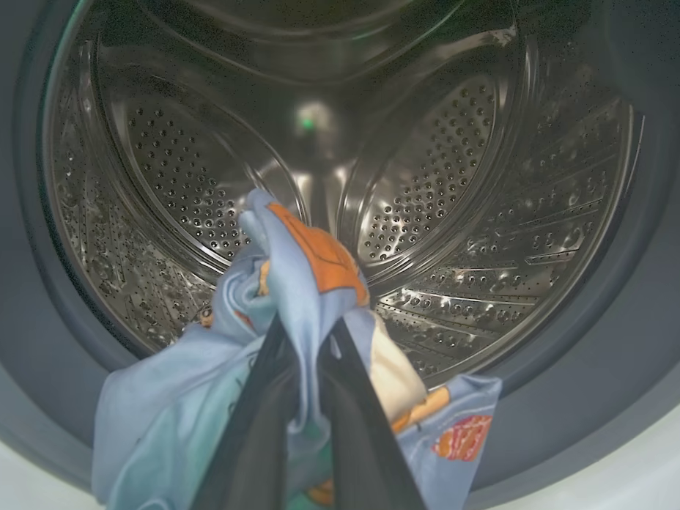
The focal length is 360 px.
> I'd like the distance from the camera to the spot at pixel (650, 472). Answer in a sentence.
The spot at pixel (650, 472) sits 7.2 in from the camera.
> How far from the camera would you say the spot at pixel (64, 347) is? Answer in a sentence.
The estimated depth of the spot at pixel (64, 347) from the camera is 6.6 in.
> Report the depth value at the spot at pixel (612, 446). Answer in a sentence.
Looking through the camera, the spot at pixel (612, 446) is about 7.0 in away.
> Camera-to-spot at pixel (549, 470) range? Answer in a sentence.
The spot at pixel (549, 470) sits 7.6 in from the camera.
